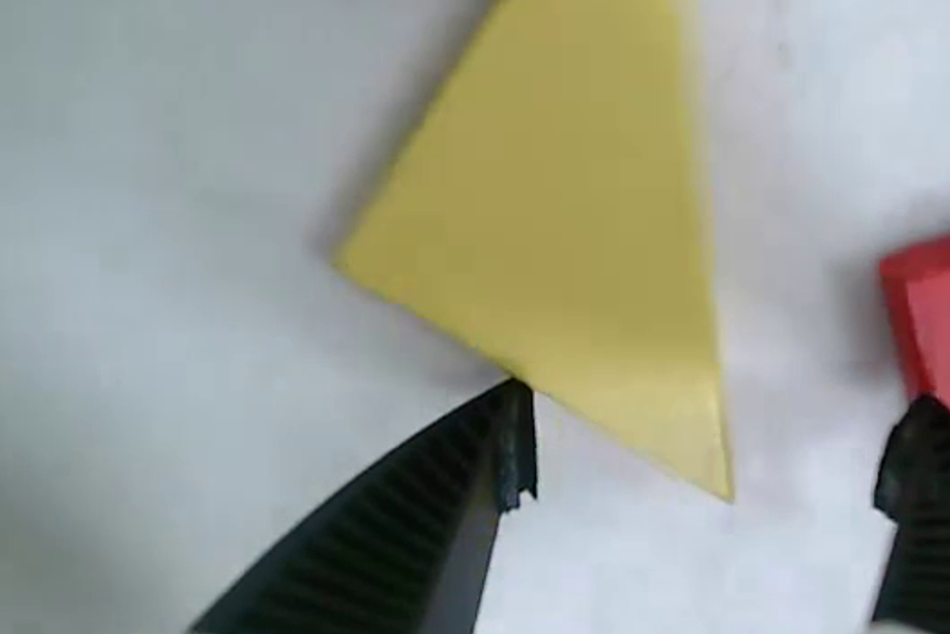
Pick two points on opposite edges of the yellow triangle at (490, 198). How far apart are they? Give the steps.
Real size ≈ 4.5 cm
Opposite edges: (358, 210), (700, 181)
Apparent size = sqrt((700 - 358)^2 + (210 - 181)^2) = 343 px
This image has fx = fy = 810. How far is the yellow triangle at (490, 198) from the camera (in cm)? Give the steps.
Distance from the camera = focal length * real size / apparent size = 810 * 4.5 / 343 = 10.6 cm
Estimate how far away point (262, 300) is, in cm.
11.3
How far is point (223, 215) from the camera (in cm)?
10.9
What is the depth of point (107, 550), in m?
0.129
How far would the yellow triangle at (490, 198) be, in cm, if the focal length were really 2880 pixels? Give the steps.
Distance from the camera = focal length * real size / apparent size = 2880 * 4.5 / 343 = 37.8 cm
